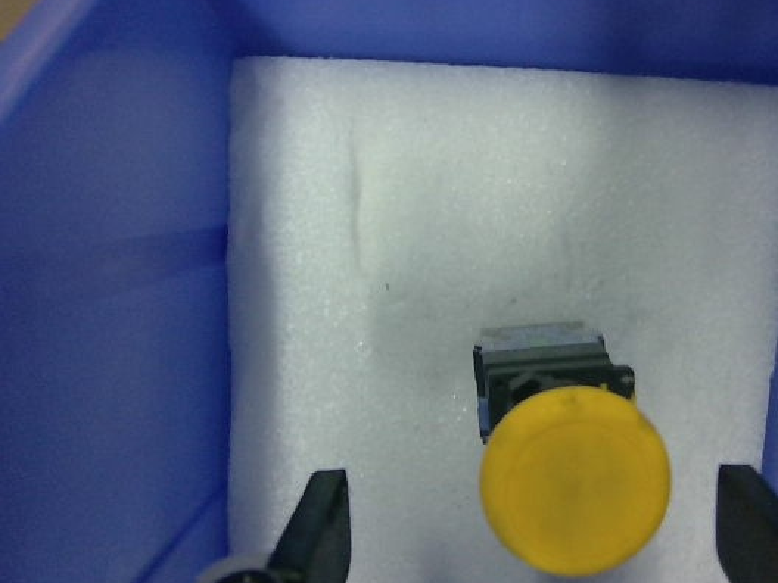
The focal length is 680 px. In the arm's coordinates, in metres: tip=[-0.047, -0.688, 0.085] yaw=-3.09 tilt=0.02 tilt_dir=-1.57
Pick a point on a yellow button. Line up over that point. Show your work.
Yellow button: at (575, 480)
Where the gripper would land: (528, 492)
Offset right in the picture: about 0.009 m
Offset up in the picture: about 0.012 m
Picture right, in the arm's axes = (cos(yaw), sin(yaw)) = (cos(-3.09), sin(-3.09)) = (-0.999, -0.052)
Picture up, in the arm's axes = (-sin(yaw), cos(yaw)) = (0.052, -0.999)
Move = offset right * picture right + offset up * picture up = 0.009 * (-0.999, -0.052) + 0.012 * (0.052, -0.999) = (-0.008, -0.012) m
Target = tip + move = (-0.047, -0.688) + (-0.008, -0.012) = (-0.055, -0.700) m
Length of the move = sqrt((-0.008)^2 + (-0.012)^2) = 0.014 m
Lined up to begin with (within 0.02 m)? 0.014 < 0.02, so yes
